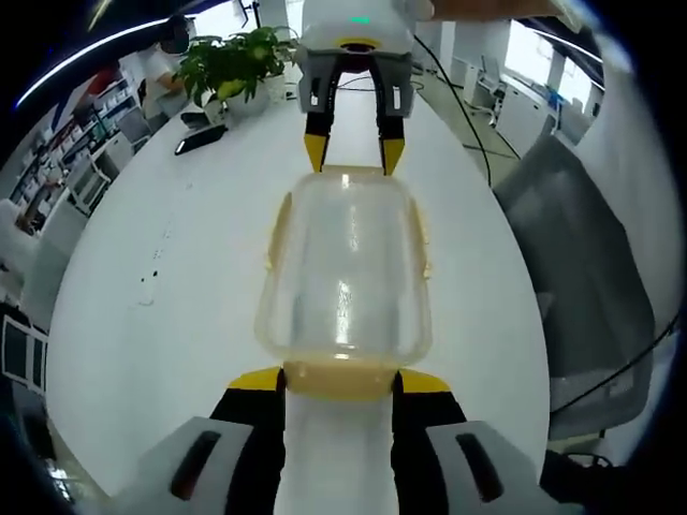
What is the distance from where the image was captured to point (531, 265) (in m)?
0.289

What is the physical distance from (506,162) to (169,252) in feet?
9.176

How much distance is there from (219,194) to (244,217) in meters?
0.096

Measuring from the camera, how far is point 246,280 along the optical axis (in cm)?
26.9

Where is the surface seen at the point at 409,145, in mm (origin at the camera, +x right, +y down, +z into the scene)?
(142, -250, 409)

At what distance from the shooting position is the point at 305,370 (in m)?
0.105

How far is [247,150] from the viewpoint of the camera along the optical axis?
430mm

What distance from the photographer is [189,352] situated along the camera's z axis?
8.75 inches

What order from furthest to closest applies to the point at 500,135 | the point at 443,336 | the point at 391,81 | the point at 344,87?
the point at 500,135, the point at 344,87, the point at 443,336, the point at 391,81

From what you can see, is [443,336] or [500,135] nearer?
[443,336]

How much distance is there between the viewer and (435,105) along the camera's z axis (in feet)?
8.108

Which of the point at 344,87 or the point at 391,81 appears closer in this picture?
the point at 391,81

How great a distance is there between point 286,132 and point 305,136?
13.78 inches

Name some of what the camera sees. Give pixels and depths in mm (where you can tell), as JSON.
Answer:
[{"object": "clear plastic container", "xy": [344, 274]}, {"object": "dark phone", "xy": [201, 137], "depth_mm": 491}, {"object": "grey chair", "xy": [580, 268]}, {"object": "potted plant", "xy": [231, 64]}, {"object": "white table", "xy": [161, 279], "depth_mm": 276}, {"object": "seated person", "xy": [161, 64]}]

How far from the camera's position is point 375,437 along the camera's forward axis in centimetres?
17.6

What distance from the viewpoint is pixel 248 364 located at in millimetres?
218

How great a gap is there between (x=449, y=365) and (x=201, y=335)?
0.956 feet

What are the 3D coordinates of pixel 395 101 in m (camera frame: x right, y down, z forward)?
(0.047, -0.140, 0.152)
